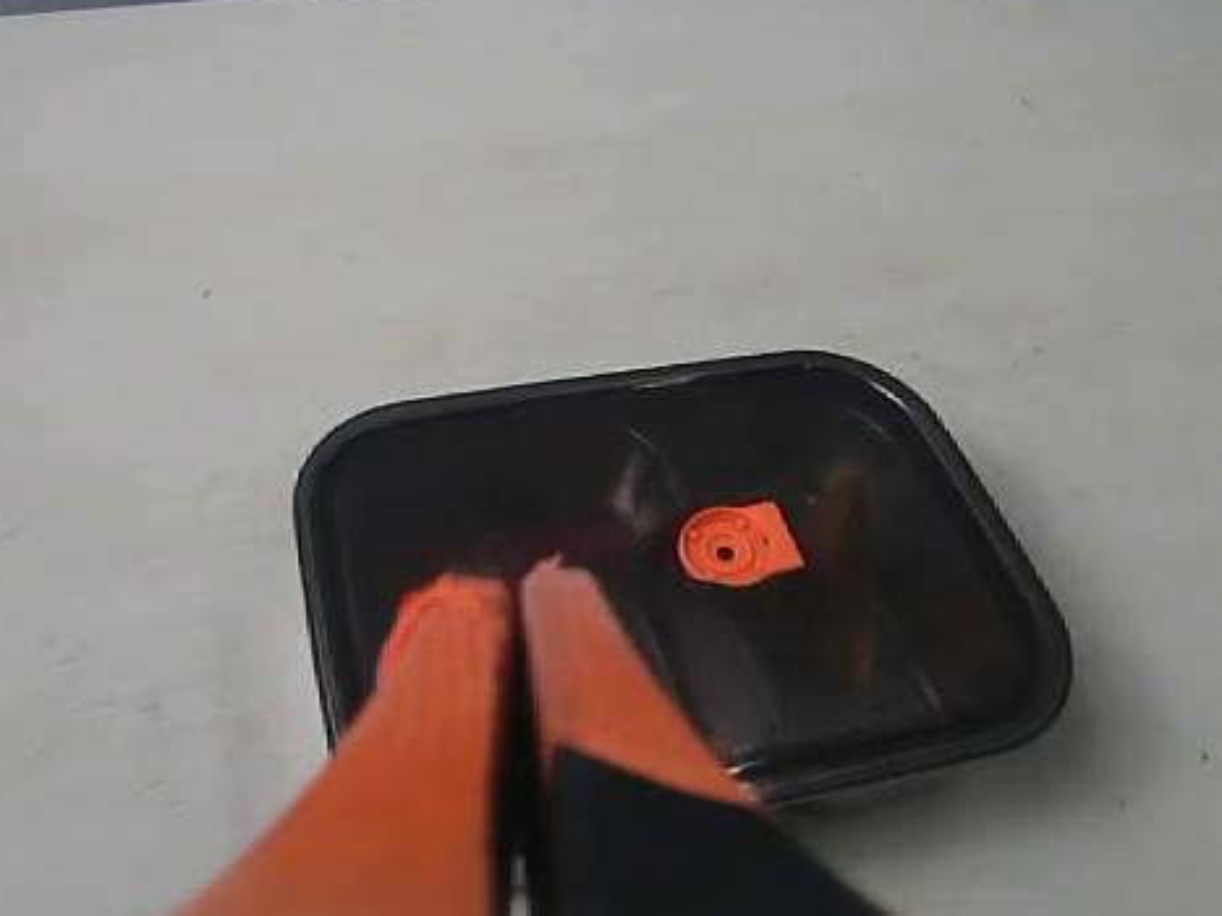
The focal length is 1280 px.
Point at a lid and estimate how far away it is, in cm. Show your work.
Pixel: (794, 603)
Edges: (654, 369), (700, 725)
Size in pixels = sqrt((700 - 654)**2 + (725 - 369)**2) = 359 px
Physical size ~ 11.8 cm
Depth = focal length * physical size / size in pixels = 1280 * 11.8 / 359 = 42.1 cm
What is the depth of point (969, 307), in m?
0.585
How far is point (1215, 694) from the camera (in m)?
0.450
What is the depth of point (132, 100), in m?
0.640
